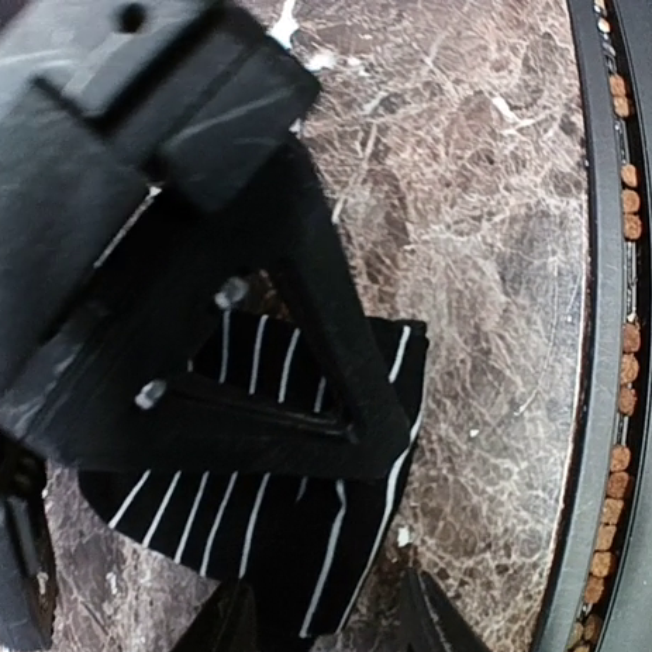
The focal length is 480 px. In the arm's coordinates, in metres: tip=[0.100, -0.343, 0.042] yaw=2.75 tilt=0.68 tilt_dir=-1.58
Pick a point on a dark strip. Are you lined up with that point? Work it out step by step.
Dark strip: at (589, 465)
Where the gripper would land if lowered straight down: (361, 560)
Error right in the image: about 0.062 m
Error up in the image: about 0.023 m
Image right, in the arm's axes = (cos(yaw), sin(yaw)) = (cos(2.75), sin(2.75)) = (-0.924, 0.382)
Image up, in the arm's axes = (-sin(yaw), cos(yaw)) = (-0.382, -0.924)
Move = error right * image right + error up * image up = 0.062 * (-0.924, 0.382) + 0.023 * (-0.382, -0.924) = (-0.066, 0.002) m
New position = tip + move = (0.100, -0.343) + (-0.066, 0.002) = (0.034, -0.341) m
Length of the move = sqrt((-0.066)^2 + 0.002^2) = 0.066 m
Lined up (within 0.02 m)? 0.066 >= 0.02, so no
